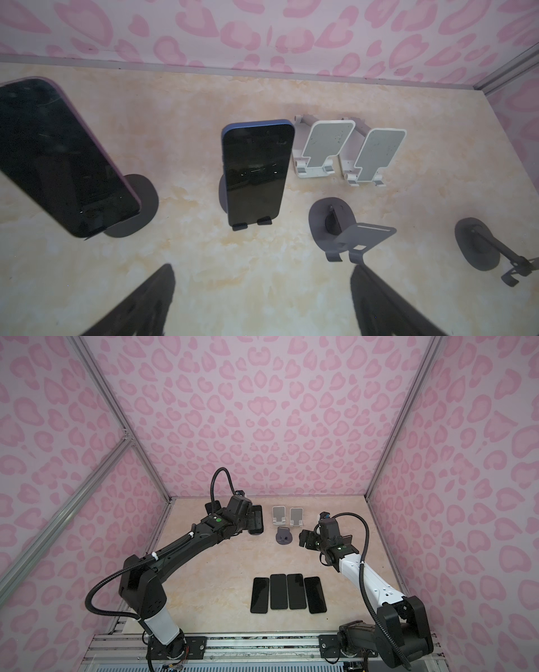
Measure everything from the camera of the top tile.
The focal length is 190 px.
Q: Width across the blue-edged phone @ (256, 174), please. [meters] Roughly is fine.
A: 0.07 m.
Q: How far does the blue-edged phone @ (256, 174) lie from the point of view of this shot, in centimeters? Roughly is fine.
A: 20 cm.
